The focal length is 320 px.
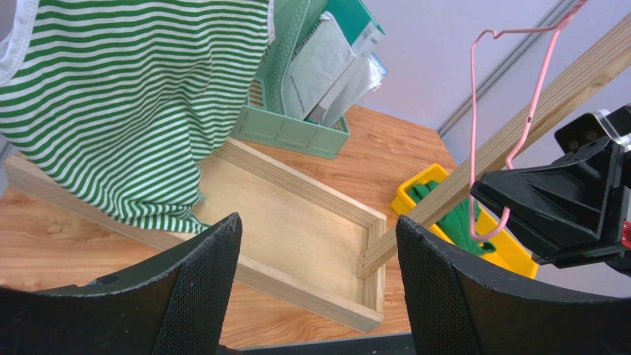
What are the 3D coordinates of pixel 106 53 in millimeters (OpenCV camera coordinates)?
(-200, -119, 295)

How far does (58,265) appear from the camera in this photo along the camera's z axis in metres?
0.400

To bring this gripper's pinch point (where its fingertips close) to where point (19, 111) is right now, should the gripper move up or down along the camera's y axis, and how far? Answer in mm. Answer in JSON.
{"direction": "up", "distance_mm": 74}

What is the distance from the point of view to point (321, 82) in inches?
26.26

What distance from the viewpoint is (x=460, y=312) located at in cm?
8.1

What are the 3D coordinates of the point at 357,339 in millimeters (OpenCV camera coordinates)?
(62, 261, 524)

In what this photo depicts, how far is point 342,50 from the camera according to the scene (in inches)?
24.95

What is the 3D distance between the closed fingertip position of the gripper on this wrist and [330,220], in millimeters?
516

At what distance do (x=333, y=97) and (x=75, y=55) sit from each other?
0.467 metres

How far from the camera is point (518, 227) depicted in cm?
23.9

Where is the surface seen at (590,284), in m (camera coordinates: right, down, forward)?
(0.658, 0.252, 0.769)

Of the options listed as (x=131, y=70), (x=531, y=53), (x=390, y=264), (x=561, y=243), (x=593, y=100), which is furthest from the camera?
(x=531, y=53)

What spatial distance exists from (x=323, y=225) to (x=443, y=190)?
0.261 metres

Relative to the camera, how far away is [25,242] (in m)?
0.399

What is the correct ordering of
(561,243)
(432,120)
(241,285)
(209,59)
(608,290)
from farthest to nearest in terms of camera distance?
(432,120) → (608,290) → (241,285) → (209,59) → (561,243)

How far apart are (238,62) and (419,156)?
72.5cm

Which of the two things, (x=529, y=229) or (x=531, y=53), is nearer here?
(x=529, y=229)

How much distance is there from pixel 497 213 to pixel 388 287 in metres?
0.427

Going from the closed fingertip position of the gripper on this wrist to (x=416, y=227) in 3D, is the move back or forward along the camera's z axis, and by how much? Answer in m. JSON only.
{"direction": "back", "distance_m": 0.023}

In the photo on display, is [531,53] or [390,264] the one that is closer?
[390,264]

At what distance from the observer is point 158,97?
0.402 m

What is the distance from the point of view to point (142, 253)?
455 millimetres

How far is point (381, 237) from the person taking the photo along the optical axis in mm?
574

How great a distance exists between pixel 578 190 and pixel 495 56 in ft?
3.190

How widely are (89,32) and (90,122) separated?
94 millimetres

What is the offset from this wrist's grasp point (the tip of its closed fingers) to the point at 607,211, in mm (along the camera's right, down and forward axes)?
(202, 3, 73)

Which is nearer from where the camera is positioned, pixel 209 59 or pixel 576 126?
pixel 576 126
